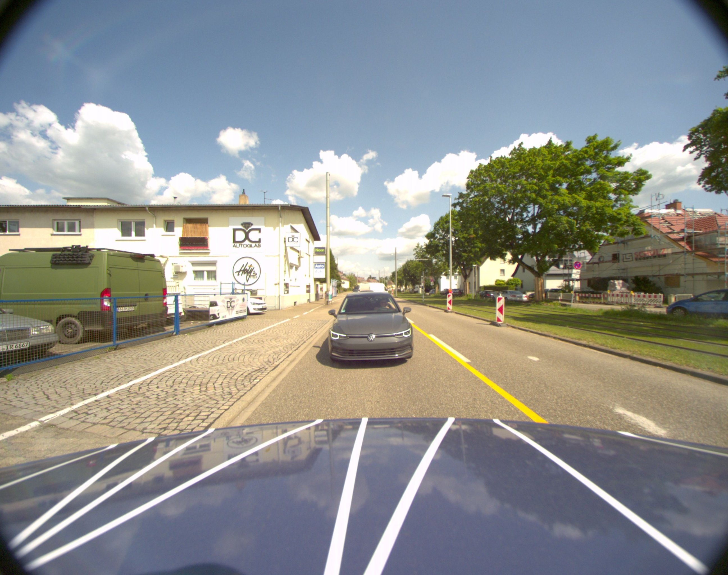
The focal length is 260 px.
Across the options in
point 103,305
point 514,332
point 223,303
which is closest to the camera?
point 103,305

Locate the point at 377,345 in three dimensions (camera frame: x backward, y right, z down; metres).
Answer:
(-4.69, 0.22, 1.00)

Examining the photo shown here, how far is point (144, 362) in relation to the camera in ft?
18.5

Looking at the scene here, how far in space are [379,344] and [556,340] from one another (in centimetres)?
619

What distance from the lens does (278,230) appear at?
17870 millimetres

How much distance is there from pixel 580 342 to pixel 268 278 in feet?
55.4

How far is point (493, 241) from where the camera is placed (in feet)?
83.0

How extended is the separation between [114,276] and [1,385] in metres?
3.40

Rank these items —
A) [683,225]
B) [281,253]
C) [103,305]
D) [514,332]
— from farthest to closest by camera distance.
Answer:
1. [683,225]
2. [281,253]
3. [514,332]
4. [103,305]

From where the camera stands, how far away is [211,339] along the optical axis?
8.12 m

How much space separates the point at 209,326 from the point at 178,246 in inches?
466

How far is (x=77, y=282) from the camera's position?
6.60m

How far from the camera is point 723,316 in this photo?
36.2 feet

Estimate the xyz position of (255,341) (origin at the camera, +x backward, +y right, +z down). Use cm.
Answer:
(-788, -340, 159)

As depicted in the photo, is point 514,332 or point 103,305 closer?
point 103,305

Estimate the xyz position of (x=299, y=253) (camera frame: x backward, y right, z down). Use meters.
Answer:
(-22.08, -5.69, -3.17)

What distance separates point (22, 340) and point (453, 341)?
926 centimetres

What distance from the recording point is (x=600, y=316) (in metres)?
14.4

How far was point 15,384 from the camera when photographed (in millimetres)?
4346

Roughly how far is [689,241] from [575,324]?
22.5 m

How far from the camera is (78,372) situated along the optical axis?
4952 millimetres

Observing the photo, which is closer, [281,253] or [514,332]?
[514,332]

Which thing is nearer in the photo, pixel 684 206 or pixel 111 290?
pixel 111 290
